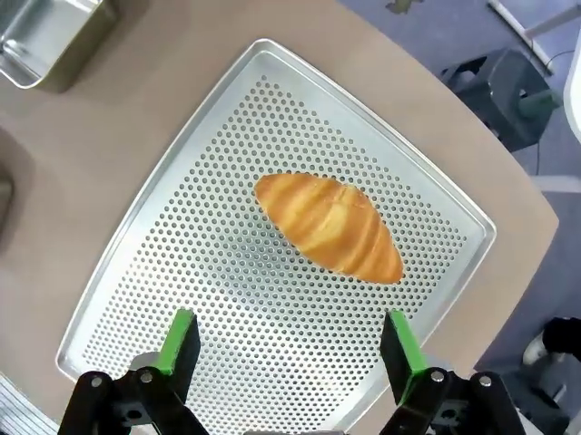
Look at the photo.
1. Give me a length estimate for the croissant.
13.4 centimetres
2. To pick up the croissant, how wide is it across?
6.7 centimetres
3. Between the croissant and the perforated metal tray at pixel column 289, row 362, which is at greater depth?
The perforated metal tray
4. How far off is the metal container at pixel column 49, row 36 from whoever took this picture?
25.1 centimetres
